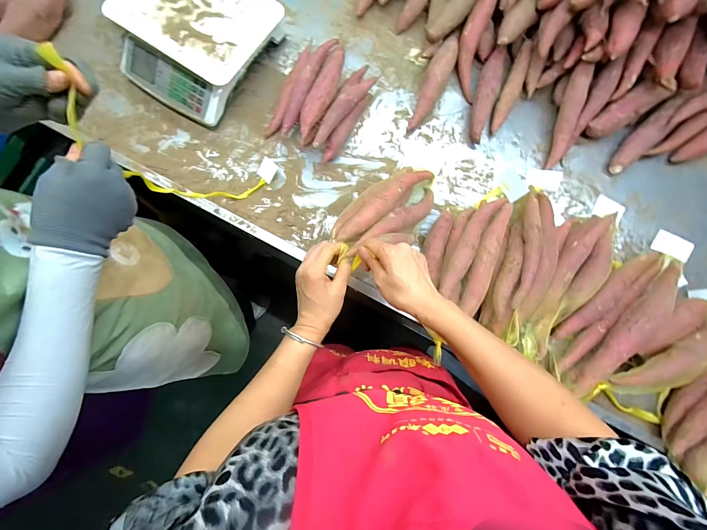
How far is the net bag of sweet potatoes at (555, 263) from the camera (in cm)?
58.8
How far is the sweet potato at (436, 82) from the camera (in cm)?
66.8
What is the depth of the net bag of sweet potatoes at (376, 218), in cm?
56.0
